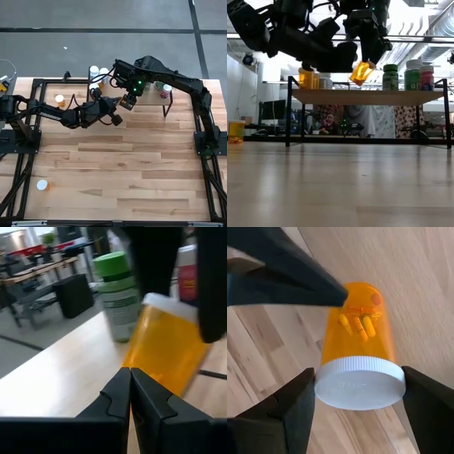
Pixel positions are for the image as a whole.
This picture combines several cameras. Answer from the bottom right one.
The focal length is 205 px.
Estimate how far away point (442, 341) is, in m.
0.163
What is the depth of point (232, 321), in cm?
31.5
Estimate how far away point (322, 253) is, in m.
0.156
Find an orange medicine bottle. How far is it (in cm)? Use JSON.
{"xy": [358, 334], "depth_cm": 10.7}
